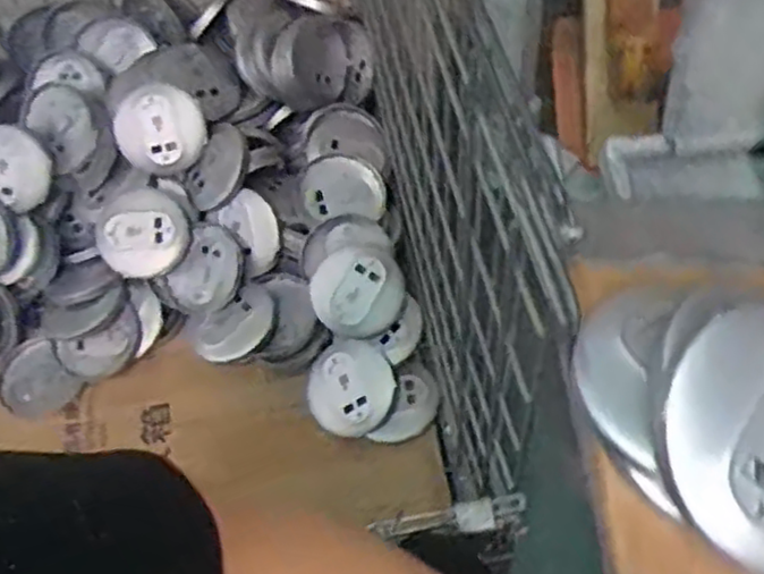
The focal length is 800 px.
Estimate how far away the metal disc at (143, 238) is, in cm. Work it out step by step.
Edges: (95, 233), (191, 233)
Physical span ≈ 14.1 cm
Apparent span = 191 − 95 = 96 px
Depth = focal length × physical span / apparent span = 800 × 14.1 / 96 = 117.5 cm
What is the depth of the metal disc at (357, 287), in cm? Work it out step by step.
Edges: (309, 292), (406, 292)
Physical span ≈ 14.0 cm
Apparent span = 406 − 309 = 97 px
Depth = focal length × physical span / apparent span = 800 × 14.0 / 97 = 115.5 cm
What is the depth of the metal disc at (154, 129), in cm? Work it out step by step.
Edges: (113, 129), (207, 129)
Physical span ≈ 13.9 cm
Apparent span = 207 − 113 = 94 px
Depth = focal length × physical span / apparent span = 800 × 13.9 / 94 = 118.3 cm
